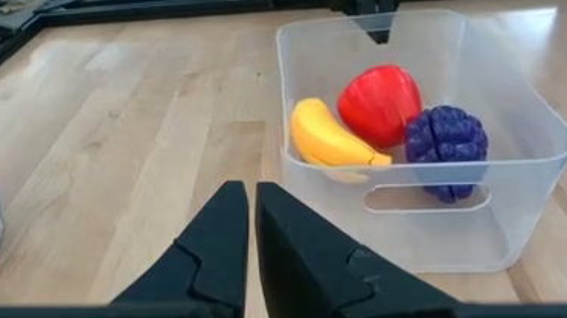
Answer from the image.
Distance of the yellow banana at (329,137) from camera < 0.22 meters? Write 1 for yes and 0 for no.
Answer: 0
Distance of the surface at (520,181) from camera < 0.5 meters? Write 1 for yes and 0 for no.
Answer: 1
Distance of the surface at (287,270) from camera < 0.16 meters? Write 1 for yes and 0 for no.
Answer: 1
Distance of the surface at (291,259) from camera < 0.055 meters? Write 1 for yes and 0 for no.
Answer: 0
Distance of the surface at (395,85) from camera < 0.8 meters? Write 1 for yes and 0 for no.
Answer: 1
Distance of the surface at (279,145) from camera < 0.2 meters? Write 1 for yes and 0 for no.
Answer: 0
